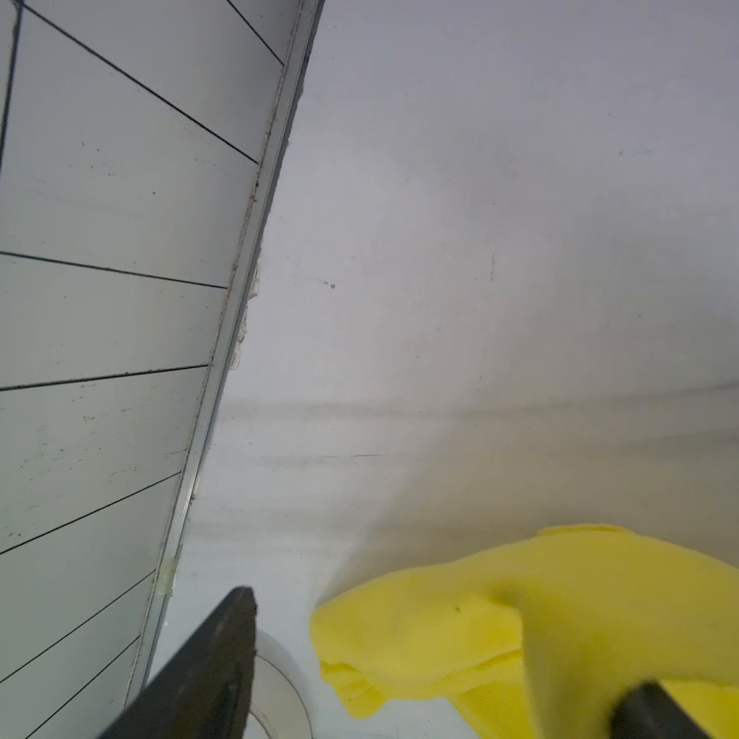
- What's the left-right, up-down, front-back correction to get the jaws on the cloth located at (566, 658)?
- right 3.9 centimetres, down 0.1 centimetres and back 1.0 centimetres
